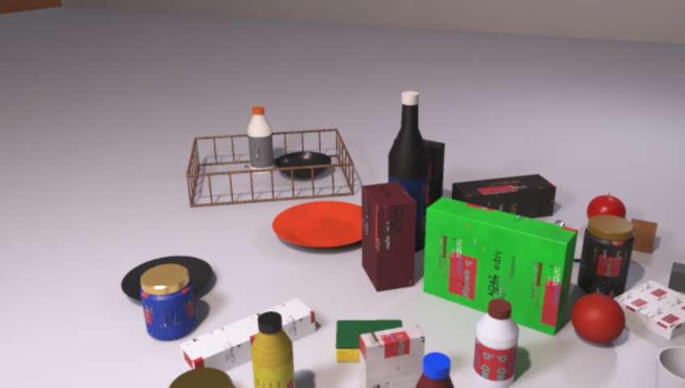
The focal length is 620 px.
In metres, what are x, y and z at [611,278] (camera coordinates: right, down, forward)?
(0.438, 0.137, 1.002)

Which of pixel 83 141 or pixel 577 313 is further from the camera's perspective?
pixel 83 141

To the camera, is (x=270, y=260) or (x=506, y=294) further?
(x=270, y=260)

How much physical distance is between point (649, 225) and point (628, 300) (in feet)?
0.837

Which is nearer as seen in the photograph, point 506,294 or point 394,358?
point 394,358

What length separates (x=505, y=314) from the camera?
79.4 cm

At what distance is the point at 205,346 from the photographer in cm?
86.5

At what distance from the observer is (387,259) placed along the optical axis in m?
1.034

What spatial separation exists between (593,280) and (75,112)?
1803 mm

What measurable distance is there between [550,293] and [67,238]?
3.078ft

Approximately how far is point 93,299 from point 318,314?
0.390 meters

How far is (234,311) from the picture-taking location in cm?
100.8

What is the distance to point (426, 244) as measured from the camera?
101.3cm

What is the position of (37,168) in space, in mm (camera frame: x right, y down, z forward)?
(-812, -68, 1641)

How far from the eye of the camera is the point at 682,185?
57.33 inches

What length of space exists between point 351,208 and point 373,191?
0.284 metres

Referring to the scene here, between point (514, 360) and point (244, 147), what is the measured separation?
1.134m

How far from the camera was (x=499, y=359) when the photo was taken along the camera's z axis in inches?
31.75

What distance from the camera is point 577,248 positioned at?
1.183m

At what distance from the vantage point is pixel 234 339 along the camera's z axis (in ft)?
2.877

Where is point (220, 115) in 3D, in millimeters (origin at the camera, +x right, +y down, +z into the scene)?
(-413, -266, 2083)

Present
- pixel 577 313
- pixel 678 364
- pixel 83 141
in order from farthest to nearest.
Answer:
1. pixel 83 141
2. pixel 577 313
3. pixel 678 364

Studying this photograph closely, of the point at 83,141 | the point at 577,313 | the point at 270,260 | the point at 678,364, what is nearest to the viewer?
the point at 678,364
